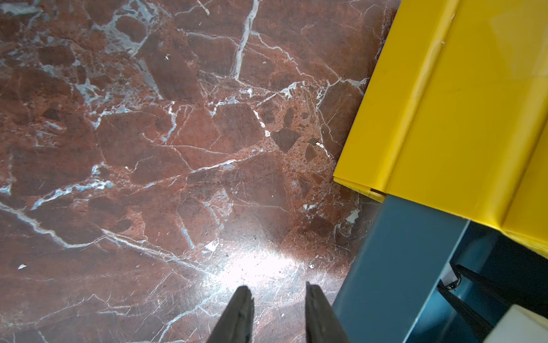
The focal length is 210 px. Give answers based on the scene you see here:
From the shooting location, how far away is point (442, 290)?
0.21 metres

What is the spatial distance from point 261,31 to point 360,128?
5.18 inches

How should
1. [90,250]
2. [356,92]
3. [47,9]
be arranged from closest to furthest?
1. [47,9]
2. [90,250]
3. [356,92]

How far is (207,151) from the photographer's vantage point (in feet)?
0.66

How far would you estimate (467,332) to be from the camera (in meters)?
0.23

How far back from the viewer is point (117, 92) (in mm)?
172

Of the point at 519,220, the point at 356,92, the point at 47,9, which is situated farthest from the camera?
the point at 356,92

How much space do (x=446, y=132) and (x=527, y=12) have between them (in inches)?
2.87

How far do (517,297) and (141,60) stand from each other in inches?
13.76

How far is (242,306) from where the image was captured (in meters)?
0.08

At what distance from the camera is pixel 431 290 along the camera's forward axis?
0.399 feet

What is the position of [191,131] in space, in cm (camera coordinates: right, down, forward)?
(-7.4, -3.3, 19.3)

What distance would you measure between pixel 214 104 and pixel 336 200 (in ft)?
0.55

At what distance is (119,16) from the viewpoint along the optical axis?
166 millimetres

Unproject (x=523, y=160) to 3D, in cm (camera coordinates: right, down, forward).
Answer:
(13.0, -0.5, 10.7)

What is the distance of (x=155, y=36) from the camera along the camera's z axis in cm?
17.6

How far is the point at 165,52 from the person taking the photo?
179 mm

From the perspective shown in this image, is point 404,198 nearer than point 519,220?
No

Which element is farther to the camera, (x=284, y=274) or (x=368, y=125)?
(x=284, y=274)

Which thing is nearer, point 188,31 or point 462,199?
point 462,199

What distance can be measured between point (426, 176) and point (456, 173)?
1.9 centimetres

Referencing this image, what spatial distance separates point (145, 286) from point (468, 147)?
27.4 cm

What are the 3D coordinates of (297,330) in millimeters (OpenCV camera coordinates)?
(31, 189, 264)
